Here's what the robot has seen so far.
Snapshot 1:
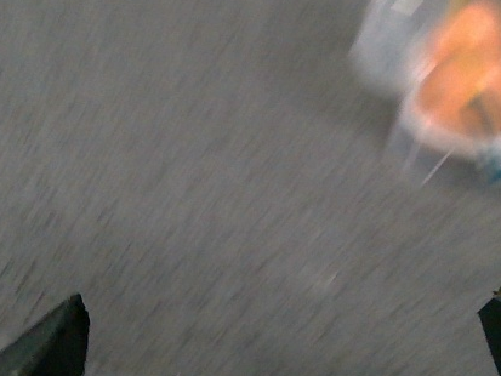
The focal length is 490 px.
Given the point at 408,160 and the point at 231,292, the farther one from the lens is the point at 408,160.
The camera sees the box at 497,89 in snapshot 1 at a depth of 211 millimetres.
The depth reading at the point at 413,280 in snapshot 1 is 207 millimetres.
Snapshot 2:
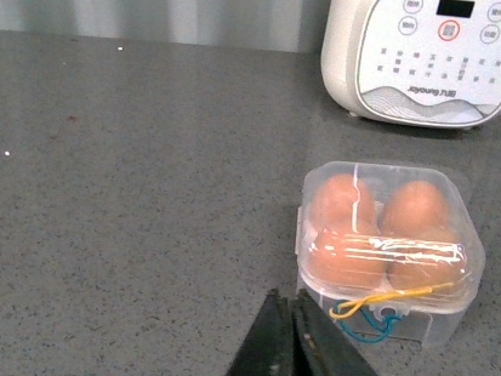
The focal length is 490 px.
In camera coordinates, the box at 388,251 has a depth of 261 millimetres.
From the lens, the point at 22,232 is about 336 millimetres away.
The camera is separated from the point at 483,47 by 449 millimetres.
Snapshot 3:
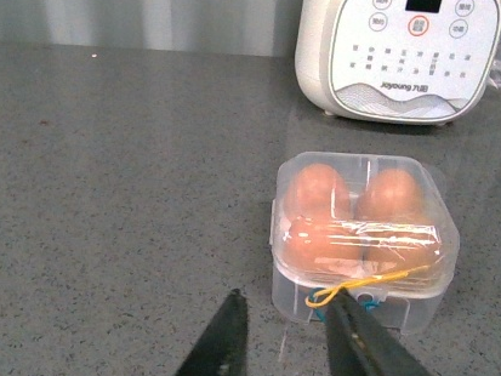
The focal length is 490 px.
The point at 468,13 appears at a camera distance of 443 millimetres.
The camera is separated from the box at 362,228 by 261 millimetres.
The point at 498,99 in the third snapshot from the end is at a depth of 212 millimetres.
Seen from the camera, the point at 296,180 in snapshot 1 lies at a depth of 238 millimetres.
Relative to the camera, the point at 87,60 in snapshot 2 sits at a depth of 660 millimetres.
